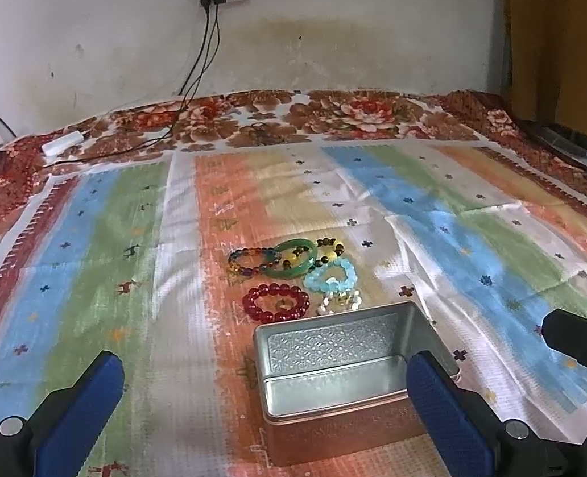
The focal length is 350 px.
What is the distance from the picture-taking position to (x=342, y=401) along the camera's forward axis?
27.2 cm

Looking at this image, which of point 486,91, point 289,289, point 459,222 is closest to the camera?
point 289,289

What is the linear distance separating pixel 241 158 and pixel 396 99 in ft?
2.31

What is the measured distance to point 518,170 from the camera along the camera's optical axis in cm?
83.3

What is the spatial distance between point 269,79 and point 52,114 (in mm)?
790

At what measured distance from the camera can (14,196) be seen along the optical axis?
0.65m

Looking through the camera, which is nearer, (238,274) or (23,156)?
(238,274)

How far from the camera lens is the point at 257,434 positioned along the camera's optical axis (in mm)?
245

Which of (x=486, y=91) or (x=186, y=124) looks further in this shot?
(x=486, y=91)

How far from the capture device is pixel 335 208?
576 millimetres

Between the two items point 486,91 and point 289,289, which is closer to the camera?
point 289,289

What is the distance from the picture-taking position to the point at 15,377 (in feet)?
0.84

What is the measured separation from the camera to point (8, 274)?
0.41 m

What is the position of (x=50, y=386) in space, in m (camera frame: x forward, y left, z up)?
(0.258, 0.235, -0.143)

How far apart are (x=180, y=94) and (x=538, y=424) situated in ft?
4.02

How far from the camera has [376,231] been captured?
0.52 m

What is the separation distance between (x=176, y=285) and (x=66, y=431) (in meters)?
0.35

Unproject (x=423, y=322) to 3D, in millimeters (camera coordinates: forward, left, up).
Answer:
(269, -108, -67)

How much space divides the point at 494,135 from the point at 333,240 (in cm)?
94.5

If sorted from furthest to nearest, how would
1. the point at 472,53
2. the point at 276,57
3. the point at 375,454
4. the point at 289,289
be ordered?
1. the point at 472,53
2. the point at 276,57
3. the point at 289,289
4. the point at 375,454

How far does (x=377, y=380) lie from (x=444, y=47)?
4.406 feet

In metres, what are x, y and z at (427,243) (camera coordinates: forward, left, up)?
(0.489, -0.197, -0.006)

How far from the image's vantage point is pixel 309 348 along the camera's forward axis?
0.29 meters
